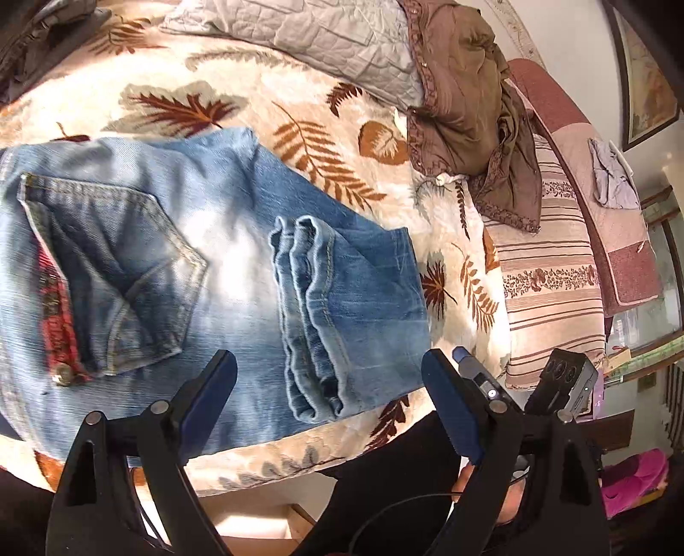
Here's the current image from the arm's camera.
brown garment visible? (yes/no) yes
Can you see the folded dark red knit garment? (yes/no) no
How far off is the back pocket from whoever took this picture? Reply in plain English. Somewhere near 4.3 inches.
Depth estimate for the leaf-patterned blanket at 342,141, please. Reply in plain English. Looks like 13.3 inches.
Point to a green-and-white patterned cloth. I'd need a view that shows the green-and-white patterned cloth, and this one doesn't.
